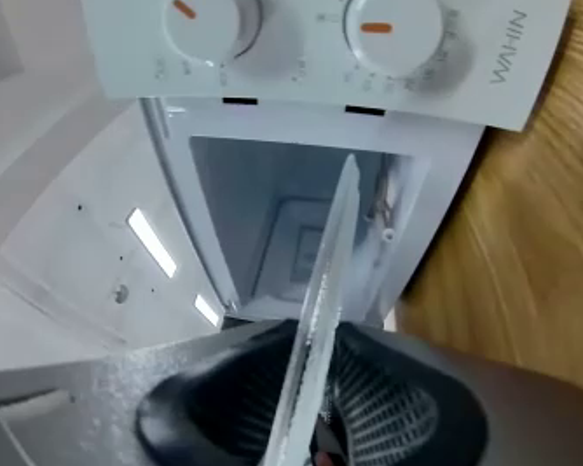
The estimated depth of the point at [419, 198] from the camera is 18.7 cm.
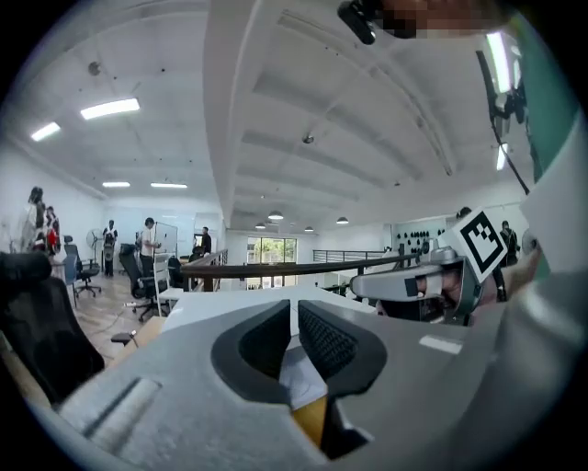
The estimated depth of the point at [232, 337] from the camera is 5.6 cm.
